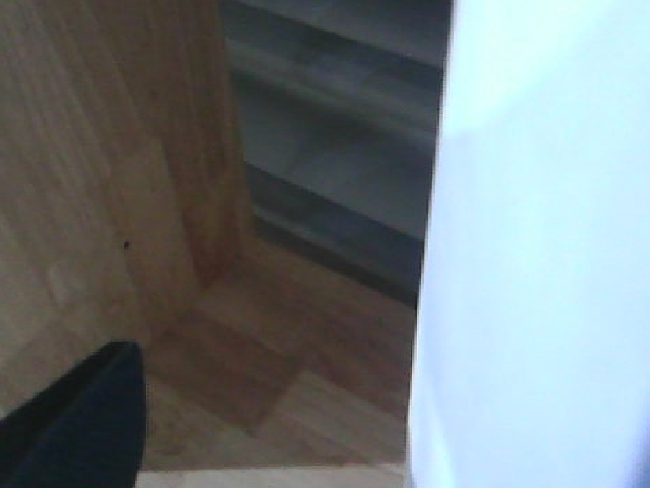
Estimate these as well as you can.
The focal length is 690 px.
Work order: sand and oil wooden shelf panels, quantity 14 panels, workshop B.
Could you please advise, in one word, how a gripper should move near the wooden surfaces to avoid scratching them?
Slowly.
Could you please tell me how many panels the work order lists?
The work order lists 14 panels.
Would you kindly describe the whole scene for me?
The view looks into what seems to be a wooden compartment made of joined boards in varying brown tones, with grey, horizontal ridges or slats at the back. A large, bright white, blurry object fills the right side. A dark shape pokes in at the lower left corner.
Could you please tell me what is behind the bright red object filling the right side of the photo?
That object is white, not red; behind it are wooden boards and grey slats.
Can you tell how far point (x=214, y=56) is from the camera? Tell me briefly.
47.7 cm.
